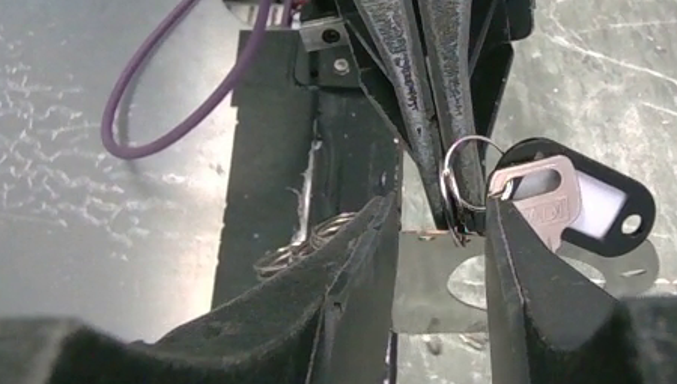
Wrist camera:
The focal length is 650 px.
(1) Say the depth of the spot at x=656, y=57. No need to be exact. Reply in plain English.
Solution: Relative to the camera, the spot at x=656, y=57 sits at a depth of 489 mm.
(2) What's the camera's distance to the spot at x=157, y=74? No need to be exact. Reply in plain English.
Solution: The spot at x=157, y=74 has a depth from the camera of 513 mm.
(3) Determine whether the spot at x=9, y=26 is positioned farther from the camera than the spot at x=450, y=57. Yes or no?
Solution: yes
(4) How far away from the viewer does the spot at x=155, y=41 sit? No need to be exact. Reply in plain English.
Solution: In this image, the depth of the spot at x=155, y=41 is roughly 522 mm.
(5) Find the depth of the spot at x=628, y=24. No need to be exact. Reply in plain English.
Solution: The distance from the camera to the spot at x=628, y=24 is 501 mm.
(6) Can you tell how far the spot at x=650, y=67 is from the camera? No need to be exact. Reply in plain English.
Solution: The spot at x=650, y=67 appears at a camera distance of 487 mm.
